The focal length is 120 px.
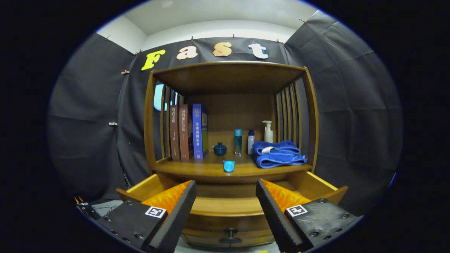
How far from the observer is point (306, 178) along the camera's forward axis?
302mm

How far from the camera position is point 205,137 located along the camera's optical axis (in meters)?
0.589

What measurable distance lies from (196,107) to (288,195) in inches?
19.46

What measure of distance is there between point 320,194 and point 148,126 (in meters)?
0.564

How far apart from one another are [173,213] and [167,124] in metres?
0.478

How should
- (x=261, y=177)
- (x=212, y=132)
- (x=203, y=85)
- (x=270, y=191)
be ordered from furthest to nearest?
(x=212, y=132) → (x=203, y=85) → (x=261, y=177) → (x=270, y=191)

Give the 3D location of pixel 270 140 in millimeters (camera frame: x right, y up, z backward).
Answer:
(220, -78, -566)

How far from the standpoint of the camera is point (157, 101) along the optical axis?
100.9 centimetres

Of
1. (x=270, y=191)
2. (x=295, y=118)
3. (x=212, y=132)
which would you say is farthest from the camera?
(x=212, y=132)

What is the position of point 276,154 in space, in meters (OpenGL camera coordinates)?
(0.166, -0.101, -0.368)

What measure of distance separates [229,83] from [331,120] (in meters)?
0.789

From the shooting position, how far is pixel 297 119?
0.460m

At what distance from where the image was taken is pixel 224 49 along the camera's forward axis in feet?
3.473

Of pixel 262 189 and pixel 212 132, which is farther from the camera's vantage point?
pixel 212 132

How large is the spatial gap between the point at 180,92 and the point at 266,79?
1.390 ft

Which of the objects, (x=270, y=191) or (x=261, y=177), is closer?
(x=270, y=191)

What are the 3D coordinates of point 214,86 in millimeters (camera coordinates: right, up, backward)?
(-50, 213, -544)

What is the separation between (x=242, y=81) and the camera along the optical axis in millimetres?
489

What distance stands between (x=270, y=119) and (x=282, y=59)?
0.954 meters

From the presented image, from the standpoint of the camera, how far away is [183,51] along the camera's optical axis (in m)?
1.063

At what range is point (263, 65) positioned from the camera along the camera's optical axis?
333 millimetres

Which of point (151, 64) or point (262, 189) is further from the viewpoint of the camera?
point (151, 64)

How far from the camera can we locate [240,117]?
674mm
